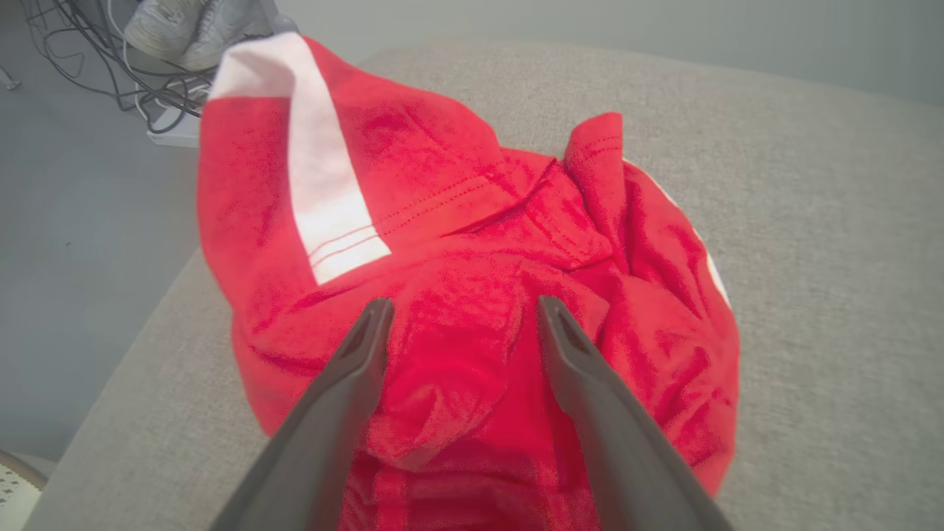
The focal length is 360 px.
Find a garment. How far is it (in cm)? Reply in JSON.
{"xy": [442, 185], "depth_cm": 14.7}
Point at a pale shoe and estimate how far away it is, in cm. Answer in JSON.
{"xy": [184, 29], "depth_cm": 79.0}
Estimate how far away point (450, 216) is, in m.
0.144
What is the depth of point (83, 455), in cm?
14.4
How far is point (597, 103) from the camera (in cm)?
22.1
